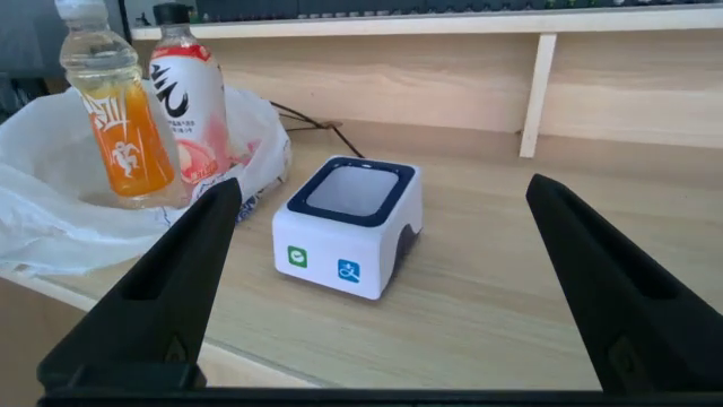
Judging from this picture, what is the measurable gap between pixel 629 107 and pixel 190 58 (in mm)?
562

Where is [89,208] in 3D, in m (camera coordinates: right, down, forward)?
(-0.274, 0.006, 0.370)

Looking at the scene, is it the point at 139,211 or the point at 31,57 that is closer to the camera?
the point at 139,211

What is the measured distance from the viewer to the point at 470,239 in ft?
1.184

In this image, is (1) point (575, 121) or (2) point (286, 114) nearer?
(1) point (575, 121)

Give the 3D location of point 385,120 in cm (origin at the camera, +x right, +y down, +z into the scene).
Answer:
(4.6, -15.0, 67.2)

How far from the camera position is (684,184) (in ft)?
1.410

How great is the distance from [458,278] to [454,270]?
1.0cm

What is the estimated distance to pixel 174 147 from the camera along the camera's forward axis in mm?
475

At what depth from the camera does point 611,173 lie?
462 millimetres

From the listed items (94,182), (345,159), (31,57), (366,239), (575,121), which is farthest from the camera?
(31,57)

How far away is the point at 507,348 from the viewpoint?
25.1 centimetres

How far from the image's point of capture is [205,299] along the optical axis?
91 mm

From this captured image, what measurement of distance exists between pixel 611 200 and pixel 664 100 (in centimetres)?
20.5

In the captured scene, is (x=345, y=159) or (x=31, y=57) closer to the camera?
(x=345, y=159)

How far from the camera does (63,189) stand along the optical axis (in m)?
0.425

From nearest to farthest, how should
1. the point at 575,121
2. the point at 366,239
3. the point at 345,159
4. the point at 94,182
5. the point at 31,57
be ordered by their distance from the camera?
the point at 366,239 → the point at 345,159 → the point at 94,182 → the point at 575,121 → the point at 31,57

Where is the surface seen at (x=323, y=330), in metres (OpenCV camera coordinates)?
(-0.027, 0.094, 0.271)

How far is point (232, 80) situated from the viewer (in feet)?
2.492

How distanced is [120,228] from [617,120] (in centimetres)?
63.9

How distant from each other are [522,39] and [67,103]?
589mm

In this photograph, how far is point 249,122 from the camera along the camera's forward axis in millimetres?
511

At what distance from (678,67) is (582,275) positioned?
550mm
